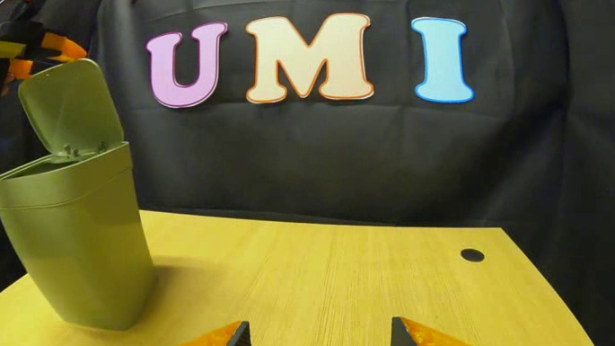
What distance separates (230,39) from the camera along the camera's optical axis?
738mm

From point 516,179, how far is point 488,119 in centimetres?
20.8

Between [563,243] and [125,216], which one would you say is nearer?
[125,216]

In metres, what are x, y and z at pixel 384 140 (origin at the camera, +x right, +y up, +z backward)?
(0.194, 0.098, -0.731)

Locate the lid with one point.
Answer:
(71, 109)

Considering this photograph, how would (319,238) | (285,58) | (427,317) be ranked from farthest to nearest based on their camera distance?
(285,58) > (319,238) > (427,317)

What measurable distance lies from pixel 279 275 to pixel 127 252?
247 mm

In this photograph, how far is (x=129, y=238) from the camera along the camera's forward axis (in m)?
0.348

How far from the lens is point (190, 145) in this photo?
2.673 feet

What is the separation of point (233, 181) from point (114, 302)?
553mm

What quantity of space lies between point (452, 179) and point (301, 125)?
428 millimetres

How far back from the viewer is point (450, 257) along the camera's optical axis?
1.614 feet

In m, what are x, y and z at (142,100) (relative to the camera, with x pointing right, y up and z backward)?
(-0.501, 0.275, -0.788)

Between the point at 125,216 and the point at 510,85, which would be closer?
the point at 125,216

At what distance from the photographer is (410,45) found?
0.669 metres

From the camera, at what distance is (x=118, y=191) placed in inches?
13.08

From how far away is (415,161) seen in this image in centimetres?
72.8

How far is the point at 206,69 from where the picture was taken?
0.757 m
